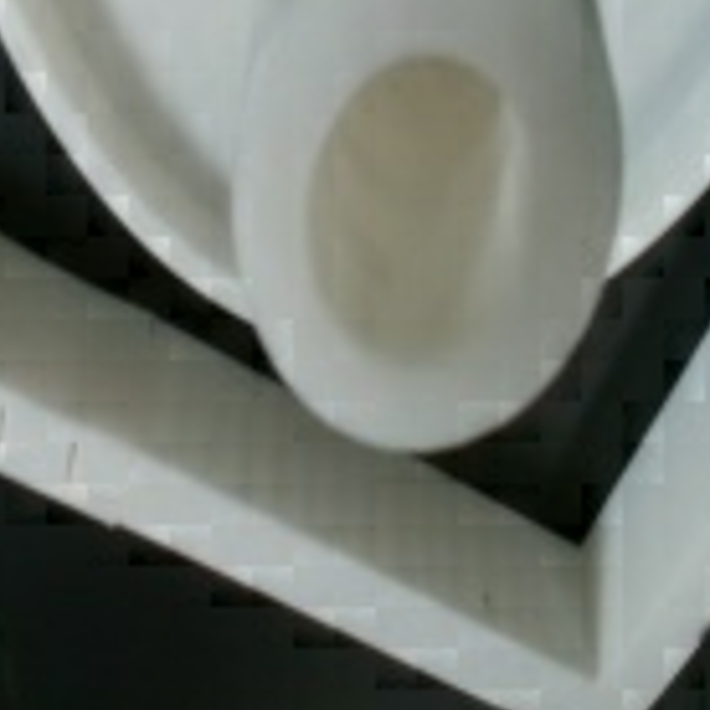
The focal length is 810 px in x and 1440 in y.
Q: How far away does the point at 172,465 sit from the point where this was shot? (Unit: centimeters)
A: Looks like 22.6 cm.
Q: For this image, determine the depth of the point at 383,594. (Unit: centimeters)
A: I'd estimate 24.8 cm.
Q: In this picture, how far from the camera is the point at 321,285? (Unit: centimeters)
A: The camera is 9.4 cm from the point at 321,285.
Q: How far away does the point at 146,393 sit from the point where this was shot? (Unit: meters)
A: It's about 0.230 m away.
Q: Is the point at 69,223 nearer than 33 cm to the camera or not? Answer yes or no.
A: Yes.
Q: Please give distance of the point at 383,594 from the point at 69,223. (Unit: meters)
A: That's roughly 0.111 m.
